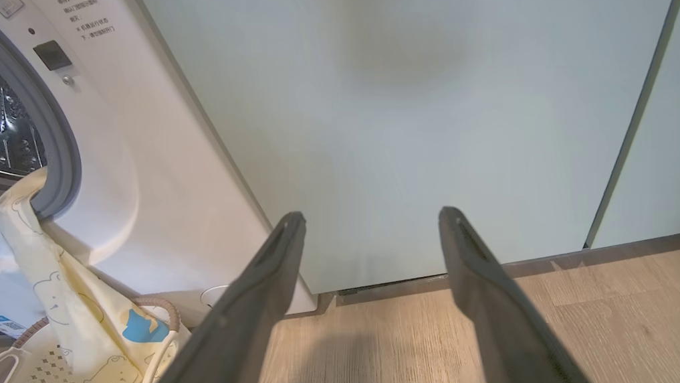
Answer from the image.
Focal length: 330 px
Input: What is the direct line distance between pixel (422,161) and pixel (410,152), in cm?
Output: 1.8 centimetres
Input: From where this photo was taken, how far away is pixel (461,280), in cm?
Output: 8.2 centimetres
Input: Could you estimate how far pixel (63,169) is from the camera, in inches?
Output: 14.8 inches
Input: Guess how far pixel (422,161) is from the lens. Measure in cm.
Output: 33.7 centimetres
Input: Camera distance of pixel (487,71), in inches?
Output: 10.6 inches
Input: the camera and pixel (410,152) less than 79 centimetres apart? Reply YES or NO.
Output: YES
